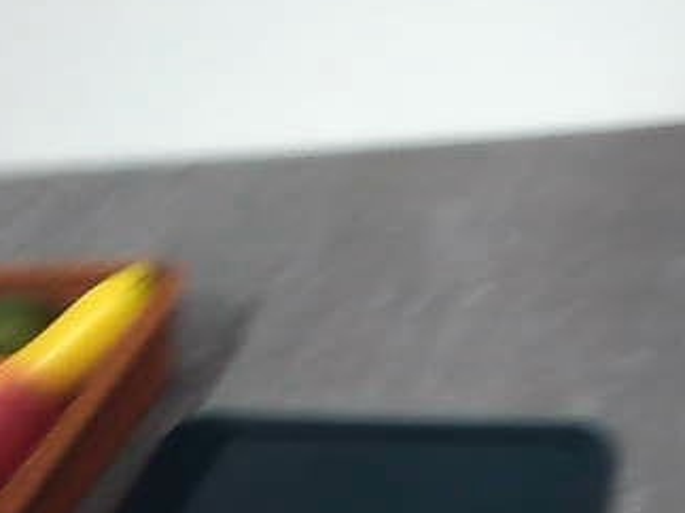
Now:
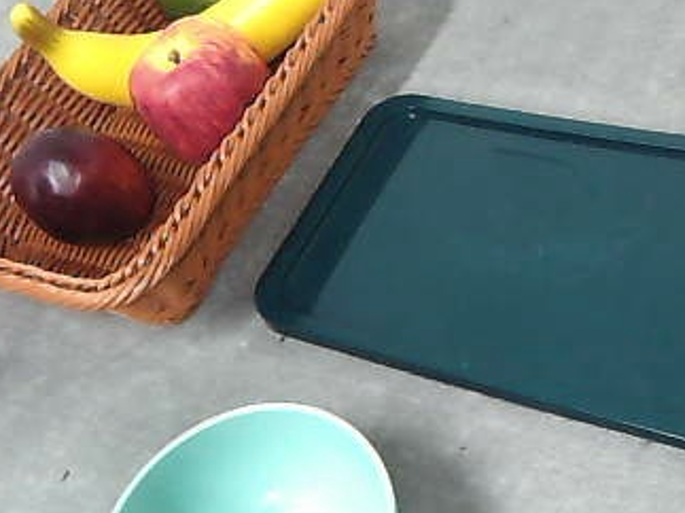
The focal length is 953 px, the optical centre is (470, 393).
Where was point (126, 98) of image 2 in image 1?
out of view
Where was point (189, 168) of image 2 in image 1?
out of view
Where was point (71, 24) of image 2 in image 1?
out of view
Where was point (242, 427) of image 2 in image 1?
out of view
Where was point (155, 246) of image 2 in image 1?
out of view
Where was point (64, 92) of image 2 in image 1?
out of view
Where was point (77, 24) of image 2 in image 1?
out of view
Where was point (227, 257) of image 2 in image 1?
out of view
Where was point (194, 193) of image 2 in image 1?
out of view
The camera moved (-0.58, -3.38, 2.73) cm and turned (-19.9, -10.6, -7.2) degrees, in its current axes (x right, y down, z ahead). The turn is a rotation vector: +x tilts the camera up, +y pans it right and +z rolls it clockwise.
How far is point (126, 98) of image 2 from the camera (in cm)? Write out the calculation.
Same point in image 1: out of view, so can't triangulate
Depth by eye ≈ 53.1 cm
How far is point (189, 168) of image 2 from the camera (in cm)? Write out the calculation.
Same point in image 1: out of view, so can't triangulate
Depth by eye ≈ 54.5 cm
